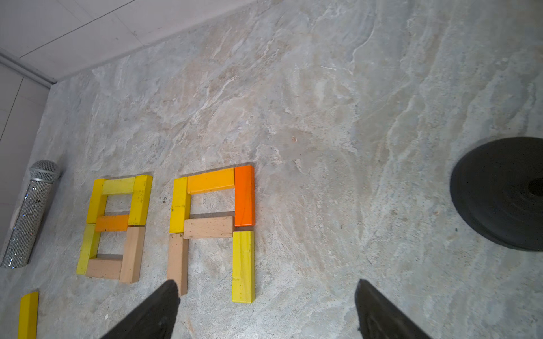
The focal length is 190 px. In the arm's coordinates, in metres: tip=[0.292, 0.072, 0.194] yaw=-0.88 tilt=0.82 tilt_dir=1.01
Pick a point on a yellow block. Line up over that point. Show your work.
Yellow block: at (244, 237)
Going straight down, the gripper lands at: (306, 260)
Offset right in the image ≈ -0.089 m
Offset up in the image ≈ 0.029 m
Image right, in the arm's axes = (cos(yaw), sin(yaw)) = (cos(-0.88), sin(-0.88)) = (0.637, -0.771)
Image up, in the arm's axes = (-sin(yaw), cos(yaw)) = (0.771, 0.637)
Move = offset right × image right + offset up × image up = -0.089 × (0.637, -0.771) + 0.029 × (0.771, 0.637) = (-0.034, 0.087) m
New position = tip + move = (0.292, 0.072) + (-0.034, 0.087) = (0.258, 0.159) m
Length of the move = √((-0.034)² + 0.087²) = 0.093 m
Lined up before moving (within 0.02 m)? 0.093 ≥ 0.02, so no
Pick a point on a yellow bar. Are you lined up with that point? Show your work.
Yellow bar: at (180, 214)
Going straight down, the gripper lands at: (306, 260)
Offset right in the image ≈ -0.211 m
Offset up in the image ≈ 0.064 m
Image right, in the arm's axes = (cos(yaw), sin(yaw)) = (cos(-0.88), sin(-0.88)) = (0.637, -0.771)
Image up, in the arm's axes = (-sin(yaw), cos(yaw)) = (0.771, 0.637)
Move = offset right × image right + offset up × image up = -0.211 × (0.637, -0.771) + 0.064 × (0.771, 0.637) = (-0.085, 0.203) m
New position = tip + move = (0.292, 0.072) + (-0.085, 0.203) = (0.207, 0.275) m
Length of the move = √((-0.085)² + 0.203²) = 0.220 m
Lined up (within 0.02 m)? 0.220 ≥ 0.02, so no
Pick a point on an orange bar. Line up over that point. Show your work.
Orange bar: at (244, 173)
Going straight down, the gripper lands at: (306, 260)
Offset right in the image ≈ -0.091 m
Offset up in the image ≈ 0.122 m
Image right, in the arm's axes = (cos(yaw), sin(yaw)) = (cos(-0.88), sin(-0.88)) = (0.637, -0.771)
Image up, in the arm's axes = (-sin(yaw), cos(yaw)) = (0.771, 0.637)
Move = offset right × image right + offset up × image up = -0.091 × (0.637, -0.771) + 0.122 × (0.771, 0.637) = (0.036, 0.148) m
New position = tip + move = (0.292, 0.072) + (0.036, 0.148) = (0.328, 0.220) m
Length of the move = √(0.036² + 0.148²) = 0.152 m
Lined up before moving (within 0.02 m)? 0.152 ≥ 0.02, so no
